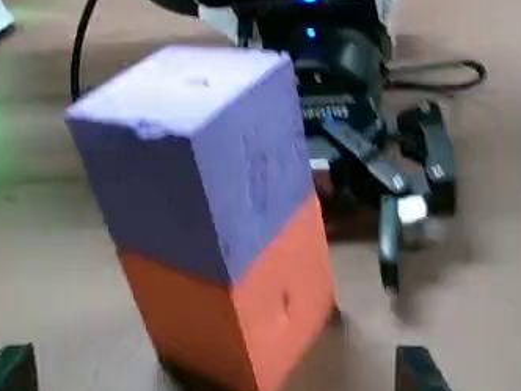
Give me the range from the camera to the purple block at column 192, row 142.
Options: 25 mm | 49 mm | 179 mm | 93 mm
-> 179 mm
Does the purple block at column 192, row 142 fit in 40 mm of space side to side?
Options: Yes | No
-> No
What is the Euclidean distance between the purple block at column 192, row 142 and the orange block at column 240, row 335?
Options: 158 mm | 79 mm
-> 79 mm
